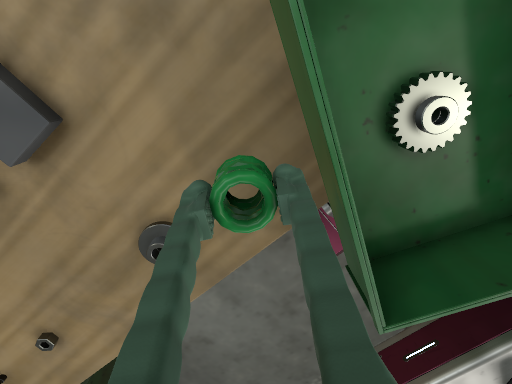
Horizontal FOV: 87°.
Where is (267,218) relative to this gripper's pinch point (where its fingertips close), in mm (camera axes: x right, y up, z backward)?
(14, -16, 19)

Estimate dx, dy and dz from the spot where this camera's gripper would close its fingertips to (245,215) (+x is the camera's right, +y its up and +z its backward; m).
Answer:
(0.001, -0.015, 0.008)

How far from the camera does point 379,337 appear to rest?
1.773 meters

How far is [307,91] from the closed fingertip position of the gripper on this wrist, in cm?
10.8

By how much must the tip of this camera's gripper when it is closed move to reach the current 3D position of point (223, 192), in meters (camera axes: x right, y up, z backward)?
(-0.010, -0.001, 0.025)

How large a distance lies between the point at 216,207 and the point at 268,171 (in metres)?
0.046

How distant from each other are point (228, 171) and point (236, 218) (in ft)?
0.096

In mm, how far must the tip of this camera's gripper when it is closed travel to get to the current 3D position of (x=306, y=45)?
100

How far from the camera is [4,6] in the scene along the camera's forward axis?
312 mm

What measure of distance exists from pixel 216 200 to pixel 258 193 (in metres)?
0.042

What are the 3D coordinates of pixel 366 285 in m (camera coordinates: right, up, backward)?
(0.102, -0.086, -0.249)

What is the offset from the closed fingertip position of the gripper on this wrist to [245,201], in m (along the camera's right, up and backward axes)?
(0.000, -0.007, -0.012)

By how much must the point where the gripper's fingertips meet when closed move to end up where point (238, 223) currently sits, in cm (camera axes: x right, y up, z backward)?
(-0.3, -1.9, 1.6)

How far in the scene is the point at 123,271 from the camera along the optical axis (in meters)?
0.461

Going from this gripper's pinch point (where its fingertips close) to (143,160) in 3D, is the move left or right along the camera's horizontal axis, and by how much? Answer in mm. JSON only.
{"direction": "left", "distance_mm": 154}

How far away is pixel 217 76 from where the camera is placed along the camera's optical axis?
34.9 centimetres

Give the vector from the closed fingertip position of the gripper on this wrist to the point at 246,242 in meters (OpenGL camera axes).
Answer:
(-0.008, -0.084, -0.275)

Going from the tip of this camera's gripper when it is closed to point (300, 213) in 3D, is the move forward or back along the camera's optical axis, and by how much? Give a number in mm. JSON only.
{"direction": "back", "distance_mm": 55}

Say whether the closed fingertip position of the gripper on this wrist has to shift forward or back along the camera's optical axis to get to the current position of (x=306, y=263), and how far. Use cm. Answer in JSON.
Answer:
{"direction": "back", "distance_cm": 8.6}

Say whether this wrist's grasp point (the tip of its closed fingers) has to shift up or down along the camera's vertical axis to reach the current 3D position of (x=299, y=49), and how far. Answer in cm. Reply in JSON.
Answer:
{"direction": "up", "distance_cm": 9.3}
